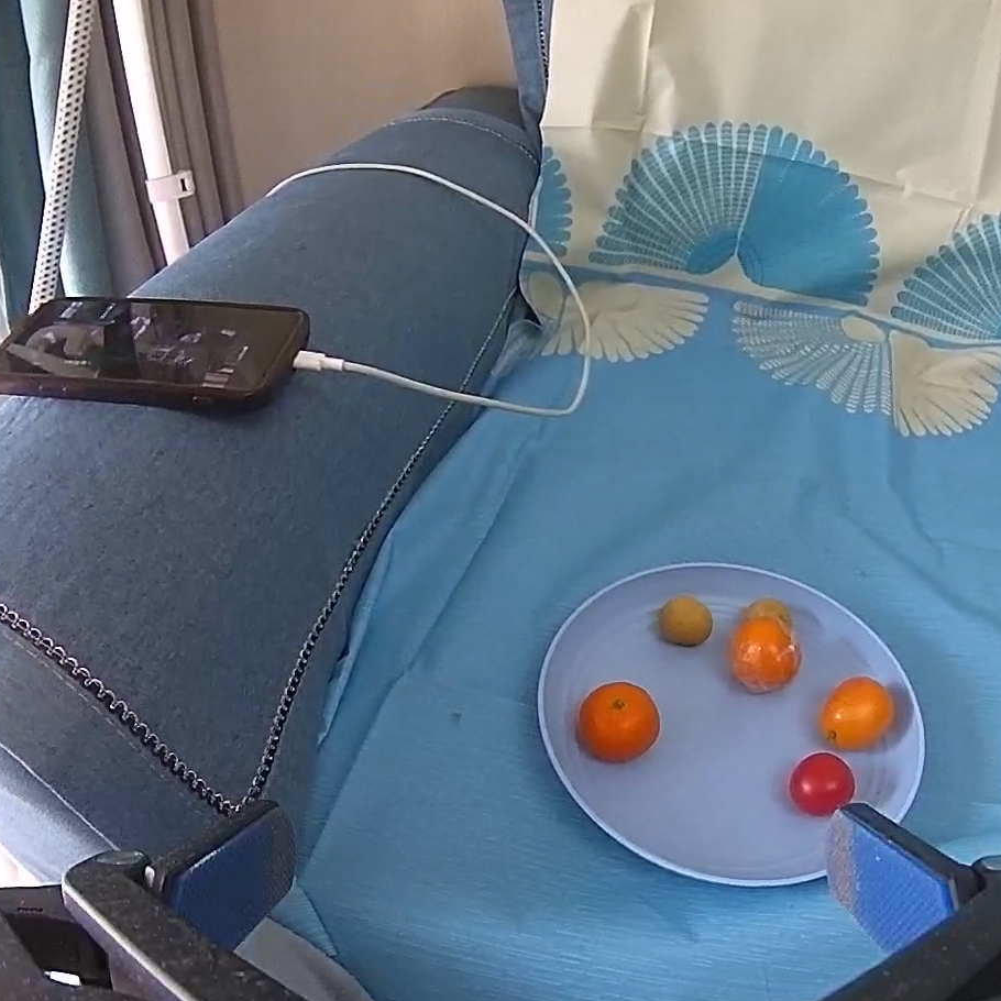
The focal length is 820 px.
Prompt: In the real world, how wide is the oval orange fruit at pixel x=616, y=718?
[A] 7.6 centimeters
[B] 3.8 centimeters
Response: [B] 3.8 centimeters

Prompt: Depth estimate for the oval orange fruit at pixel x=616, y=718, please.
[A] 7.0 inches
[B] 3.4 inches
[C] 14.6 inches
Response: [C] 14.6 inches

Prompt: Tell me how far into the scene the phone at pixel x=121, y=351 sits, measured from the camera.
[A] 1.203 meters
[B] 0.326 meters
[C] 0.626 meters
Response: [B] 0.326 meters

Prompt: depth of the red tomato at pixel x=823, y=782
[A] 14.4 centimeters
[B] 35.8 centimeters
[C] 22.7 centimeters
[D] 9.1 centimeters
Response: [B] 35.8 centimeters

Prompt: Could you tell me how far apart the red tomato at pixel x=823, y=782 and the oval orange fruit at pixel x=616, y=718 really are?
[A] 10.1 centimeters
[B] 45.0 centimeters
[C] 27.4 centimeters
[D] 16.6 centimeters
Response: [A] 10.1 centimeters

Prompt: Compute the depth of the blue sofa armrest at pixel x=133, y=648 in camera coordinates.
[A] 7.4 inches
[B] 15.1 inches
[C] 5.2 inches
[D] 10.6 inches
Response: [D] 10.6 inches

